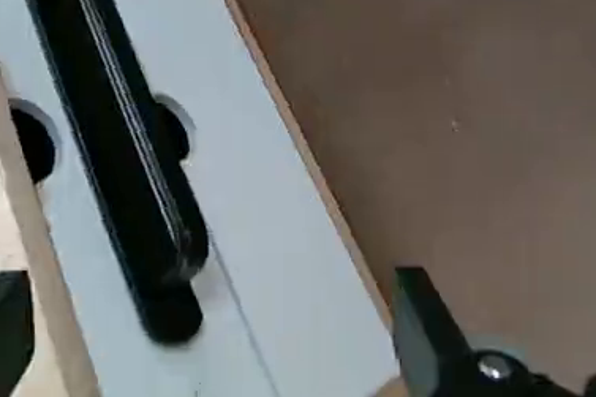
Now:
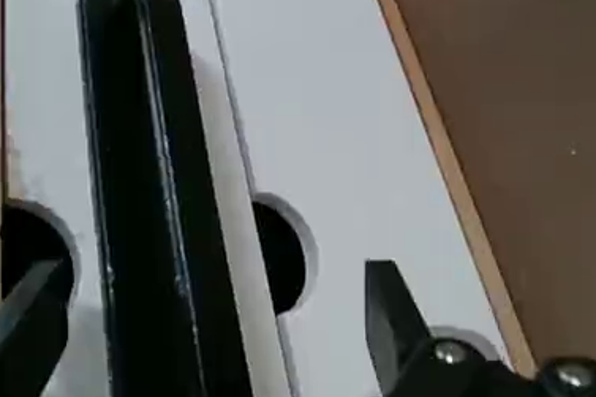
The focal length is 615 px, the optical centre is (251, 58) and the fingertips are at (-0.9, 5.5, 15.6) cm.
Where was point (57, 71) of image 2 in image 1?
[16, 20]
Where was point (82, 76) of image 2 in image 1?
[34, 23]
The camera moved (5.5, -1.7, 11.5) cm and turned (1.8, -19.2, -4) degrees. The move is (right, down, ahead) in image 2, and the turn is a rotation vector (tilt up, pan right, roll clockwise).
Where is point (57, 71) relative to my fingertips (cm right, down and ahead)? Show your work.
Match in image 1: (16, 20)
Lens distortion: small
With the camera's turn undone = (16, 20) rotated by (-1.8, 19.2, 4) degrees = (235, 33)
Disparity in x = 235 − 57 = 178 px
Pixels from centre = 235 − 251 = -16 px
Depth = (focal length × move right − pixels from centre × move ahead) ÷ disparity = (615 × 5.5 − (-16) × 11.5) ÷ 178 = (3382.5 − (-184)) ÷ 178 = 3566.5 ÷ 178 = 20.0 cm
Right of the camera = (x − centre x) × depth ÷ focal length = (57 − 251) × 20.0 ÷ 615 = -6.3 cm
Down from the camera = (y − centre y) × depth ÷ focal length = (71 − 58) × 20.0 ÷ 615 = 0.4 cm
Offset = (right, down, depth) − fingertips = (-6.3, 0.4, 20.0) − (-0.9, 5.5, 15.6) = (-5.4, -5.1, 4.4) cm
Would the fingertips close on that exact spot? no
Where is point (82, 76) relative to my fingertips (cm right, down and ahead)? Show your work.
Match in image 1: (34, 23)
Lens distortion: small
With the camera's turn undone = (34, 23) rotated by (-1.8, 19.2, 4) degrees = (251, 37)
Disparity in x = 251 − 82 = 169 px
Pixels from centre = 251 − 251 = 0 px
Depth = (focal length × move right − pixels from centre × move ahead) ÷ disparity = (615 × 5.5 − 0 × 11.5) ÷ 169 = (3382.5 − 0) ÷ 169 = 3382.5 ÷ 169 = 20.0 cm
Right of the camera = (x − centre x) × depth ÷ focal length = (82 − 251) × 20.0 ÷ 615 = -5.5 cm
Down from the camera = (y − centre y) × depth ÷ focal length = (76 − 58) × 20.0 ÷ 615 = 0.6 cm
Offset = (right, down, depth) − fingertips = (-5.5, 0.6, 20.0) − (-0.9, 5.5, 15.6) = (-4.6, -4.9, 4.4) cm
Would the fingertips close on that exact spot? no
